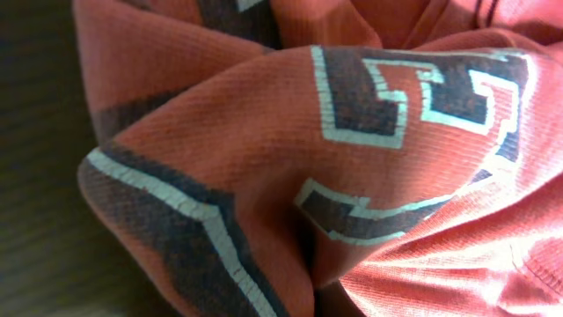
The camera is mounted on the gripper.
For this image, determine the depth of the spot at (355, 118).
2.7 inches.
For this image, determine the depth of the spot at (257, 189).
2.7 inches.
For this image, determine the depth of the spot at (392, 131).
2.8 inches.
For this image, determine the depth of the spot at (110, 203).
2.4 inches.
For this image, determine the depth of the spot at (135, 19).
2.7 inches.
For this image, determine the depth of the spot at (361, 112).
2.7 inches.
